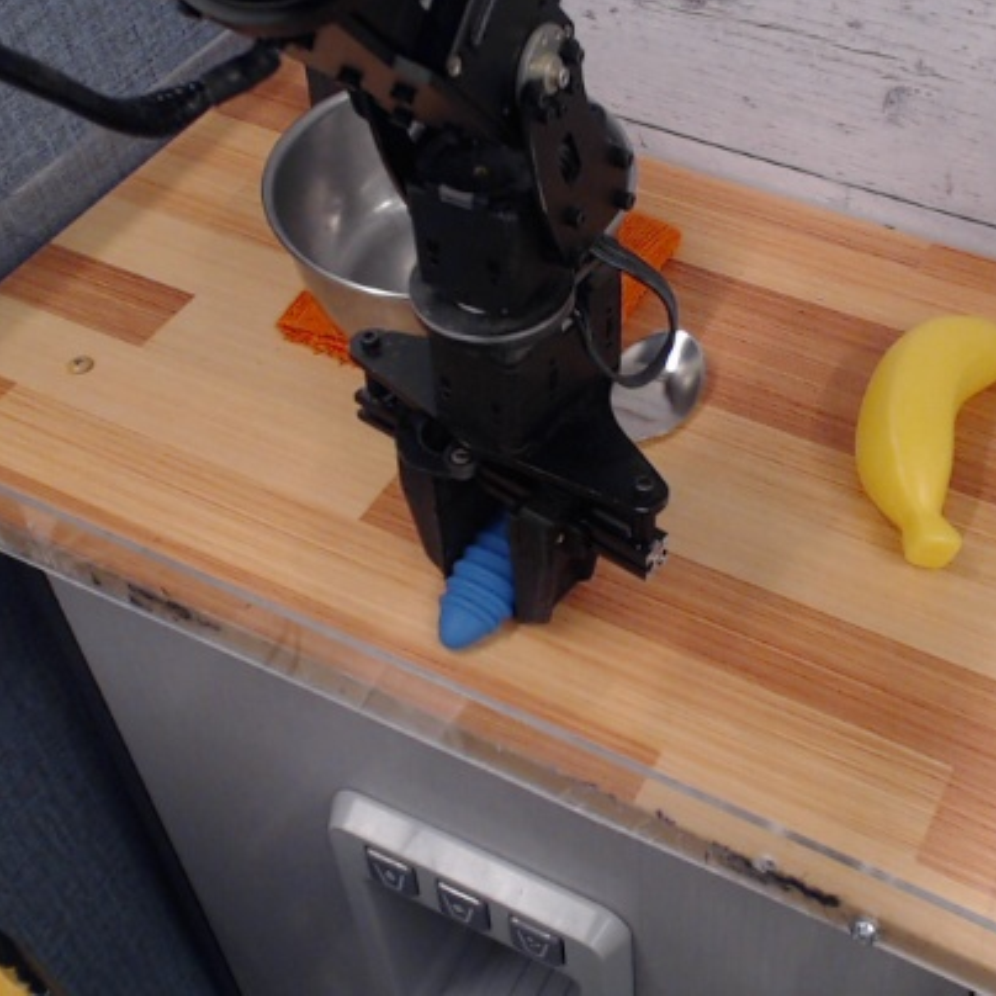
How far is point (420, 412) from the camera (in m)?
0.408
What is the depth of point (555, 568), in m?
0.397
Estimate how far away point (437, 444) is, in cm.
41.0
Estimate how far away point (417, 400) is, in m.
0.396
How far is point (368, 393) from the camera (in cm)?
42.3
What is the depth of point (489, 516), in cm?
44.8
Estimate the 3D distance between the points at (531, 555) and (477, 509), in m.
0.045
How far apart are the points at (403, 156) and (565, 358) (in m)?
0.068
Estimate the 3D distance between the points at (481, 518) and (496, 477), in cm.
4.2
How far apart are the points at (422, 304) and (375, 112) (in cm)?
5.0
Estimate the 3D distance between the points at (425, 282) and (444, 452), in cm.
6.8
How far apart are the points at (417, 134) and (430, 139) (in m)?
0.004
